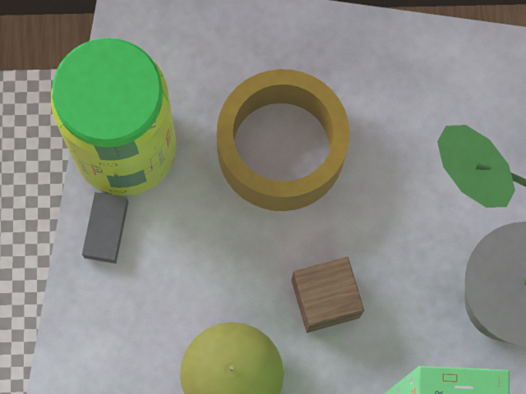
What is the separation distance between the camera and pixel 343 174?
1.040m

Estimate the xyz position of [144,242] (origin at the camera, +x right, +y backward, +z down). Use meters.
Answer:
(-0.092, -1.024, 0.035)

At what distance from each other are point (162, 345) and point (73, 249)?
4.00 inches

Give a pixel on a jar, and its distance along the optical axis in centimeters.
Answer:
(114,116), 89.2 centimeters

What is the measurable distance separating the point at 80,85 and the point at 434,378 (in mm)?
330

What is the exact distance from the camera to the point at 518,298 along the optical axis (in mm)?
937

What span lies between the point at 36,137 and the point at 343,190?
245 mm

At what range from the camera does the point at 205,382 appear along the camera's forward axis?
3.067 feet

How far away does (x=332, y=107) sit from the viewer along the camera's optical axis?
39.44 inches

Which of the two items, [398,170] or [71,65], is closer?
[71,65]

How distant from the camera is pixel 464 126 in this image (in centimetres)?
70.3

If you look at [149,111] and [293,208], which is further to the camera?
[293,208]

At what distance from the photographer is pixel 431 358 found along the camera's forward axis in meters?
1.007

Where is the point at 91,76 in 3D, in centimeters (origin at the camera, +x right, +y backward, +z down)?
(-11.6, -89.8, -8.2)

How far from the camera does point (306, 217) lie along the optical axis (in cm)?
103.1

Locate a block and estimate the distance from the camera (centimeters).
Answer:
[327, 294], 97.4 centimeters

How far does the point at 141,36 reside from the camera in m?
1.063

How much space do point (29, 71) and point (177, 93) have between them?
120mm
